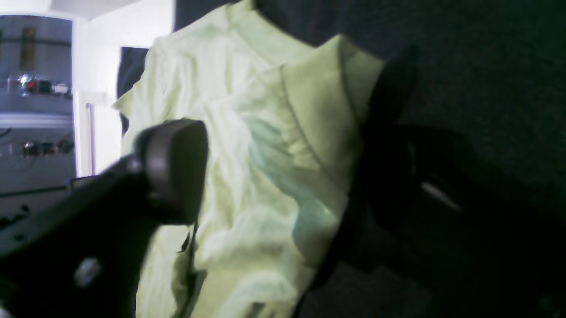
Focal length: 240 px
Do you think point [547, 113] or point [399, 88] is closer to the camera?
point [547, 113]

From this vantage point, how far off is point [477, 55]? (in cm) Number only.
8

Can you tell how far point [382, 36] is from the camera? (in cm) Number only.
10

